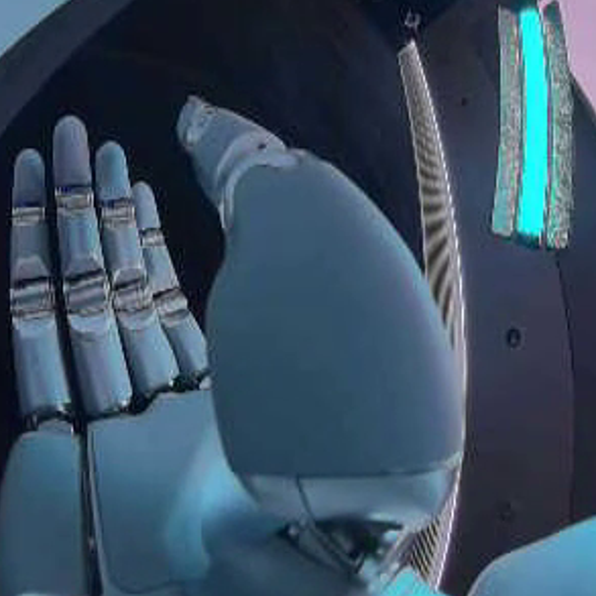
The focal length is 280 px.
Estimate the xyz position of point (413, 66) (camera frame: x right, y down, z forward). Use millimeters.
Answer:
(1283, -1748, 2277)

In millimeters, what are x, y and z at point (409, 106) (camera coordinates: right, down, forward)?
(1074, -1286, 2150)

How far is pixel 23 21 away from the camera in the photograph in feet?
0.31

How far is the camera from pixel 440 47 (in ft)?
6.82

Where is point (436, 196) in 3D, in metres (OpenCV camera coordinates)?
(0.942, -0.489, 1.698)

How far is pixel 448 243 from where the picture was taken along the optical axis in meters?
1.55

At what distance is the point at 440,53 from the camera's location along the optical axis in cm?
206.2

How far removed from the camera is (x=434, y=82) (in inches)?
80.30

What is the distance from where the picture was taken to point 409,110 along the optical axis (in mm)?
2135

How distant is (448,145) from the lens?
1.76m

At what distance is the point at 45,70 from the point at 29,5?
110mm

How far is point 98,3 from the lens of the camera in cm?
19.5

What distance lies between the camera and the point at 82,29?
198mm
